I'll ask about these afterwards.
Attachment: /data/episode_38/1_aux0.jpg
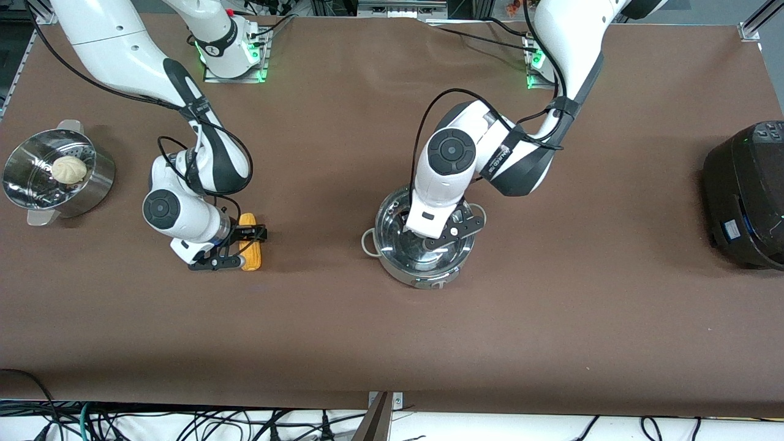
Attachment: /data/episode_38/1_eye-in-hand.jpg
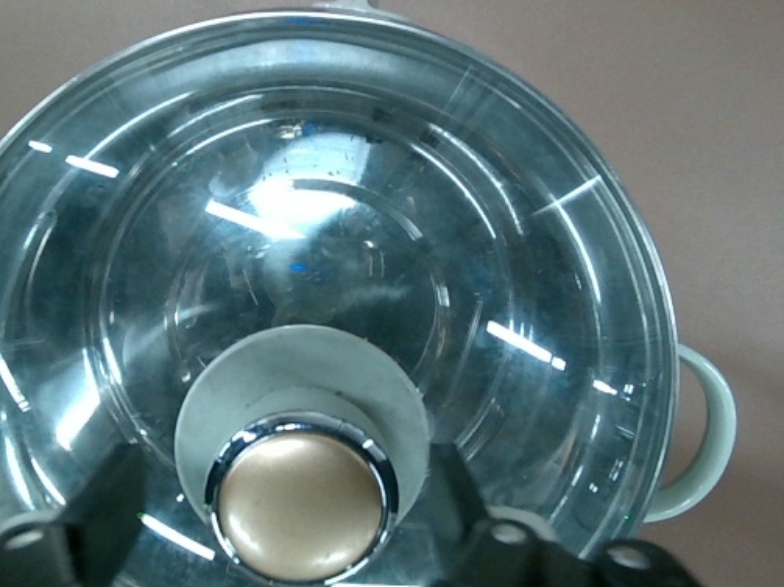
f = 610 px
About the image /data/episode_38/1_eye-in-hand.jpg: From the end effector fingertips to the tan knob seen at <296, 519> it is 2.7 cm.
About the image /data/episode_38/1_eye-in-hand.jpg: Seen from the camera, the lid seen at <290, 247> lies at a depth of 22.6 cm.
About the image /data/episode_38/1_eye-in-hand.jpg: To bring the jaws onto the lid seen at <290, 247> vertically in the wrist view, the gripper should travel 5.3 cm up.
